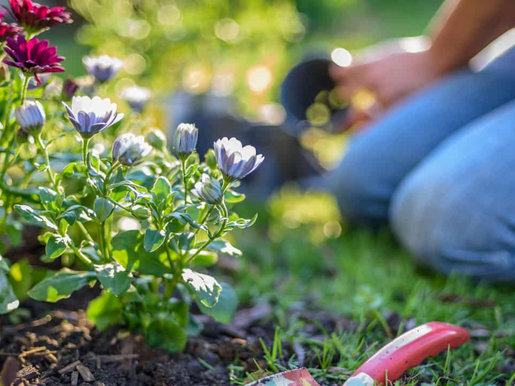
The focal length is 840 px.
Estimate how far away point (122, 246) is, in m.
0.71
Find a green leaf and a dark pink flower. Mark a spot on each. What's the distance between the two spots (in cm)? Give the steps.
Green leaf: at (60, 285), depth ≈ 72.0 cm
Dark pink flower: at (32, 56), depth ≈ 66.1 cm
Gap in the image plane ≈ 18.7 cm
Depth gap = 72.0 − 66.1 = 5.9 cm
Distance = √(gap in the image plane² + depth gap²) = √(18.7² + 5.9²) = 19.6 cm
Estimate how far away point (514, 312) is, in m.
0.92
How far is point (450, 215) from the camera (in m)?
0.98
